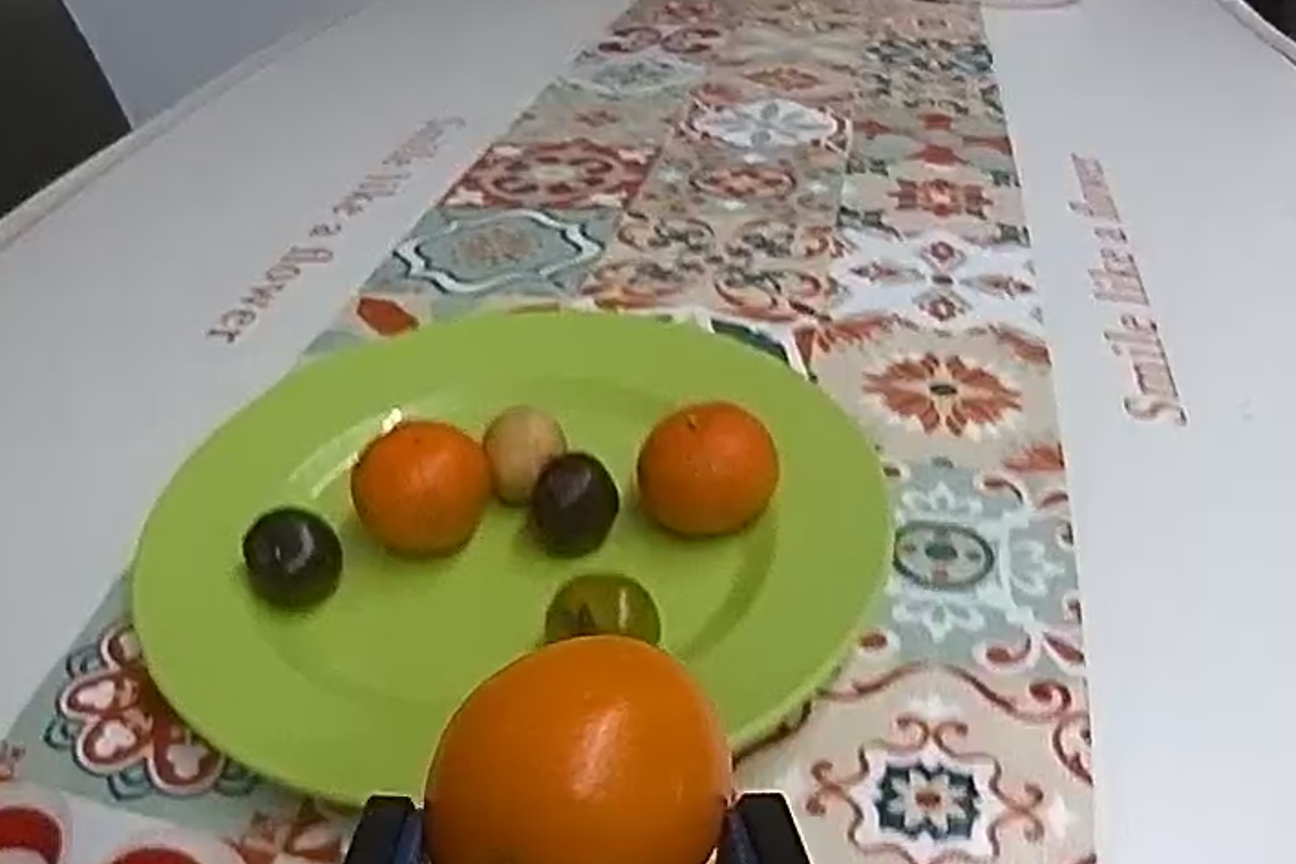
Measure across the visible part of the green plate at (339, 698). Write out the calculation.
Actual size ≈ 22.0 cm
Opposite edges: (131, 600), (888, 491)
Apparent size = √((888 - 131)² + (600 - 491)²) = 765 px
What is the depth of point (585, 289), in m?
0.467
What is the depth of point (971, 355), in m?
0.411
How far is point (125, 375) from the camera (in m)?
0.452
